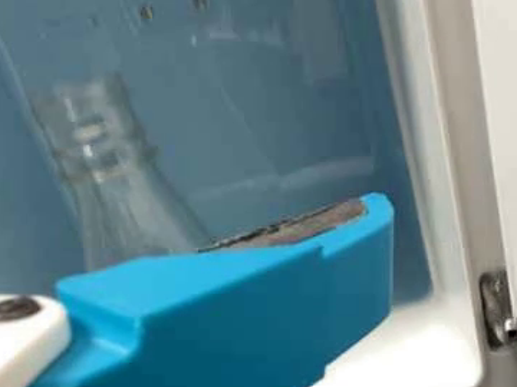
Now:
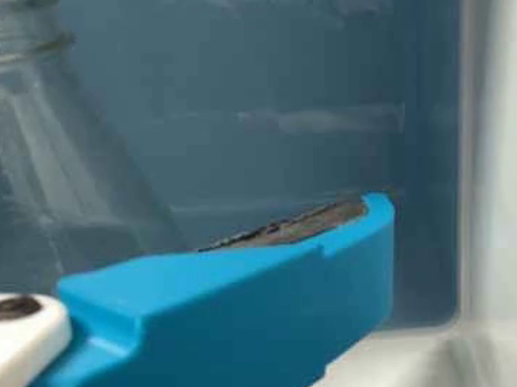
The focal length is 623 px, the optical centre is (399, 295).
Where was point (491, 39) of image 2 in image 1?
[412, 104]
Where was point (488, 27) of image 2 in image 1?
[409, 97]
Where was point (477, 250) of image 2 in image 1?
[434, 239]
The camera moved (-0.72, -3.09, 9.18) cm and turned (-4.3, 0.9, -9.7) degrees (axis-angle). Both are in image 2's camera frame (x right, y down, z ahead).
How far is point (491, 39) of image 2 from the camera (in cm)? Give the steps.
Match in image 1: (412, 104)
Lens distortion: small
Without the rotation = (412, 104) rotated by (4.3, -0.9, 9.7) degrees = (439, 56)
Disparity in x = 439 - 491 = -52 px
Pixels from centre = 439 - 399 = 40 px
Depth = (focal length * move right - pixels from centre * move ahead) / disparity = (623 * (-0.72) - 40 * 9.18) / (-52) = (-448.56 - 367.2) / (-52) = -815.76 / (-52) = 15.7 cm
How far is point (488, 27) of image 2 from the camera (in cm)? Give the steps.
Match in image 1: (409, 97)
Lens distortion: small
Without the rotation = (409, 97) rotated by (4.3, -0.9, 9.7) degrees = (438, 48)
Disparity in x = 438 - 488 = -50 px
Pixels from centre = 438 - 399 = 39 px
Depth = (focal length * move right - pixels from centre * move ahead) / disparity = (623 * (-0.72) - 39 * 9.18) / (-50) = (-448.56 - 358.02) / (-50) = -806.58 / (-50) = 16.1 cm
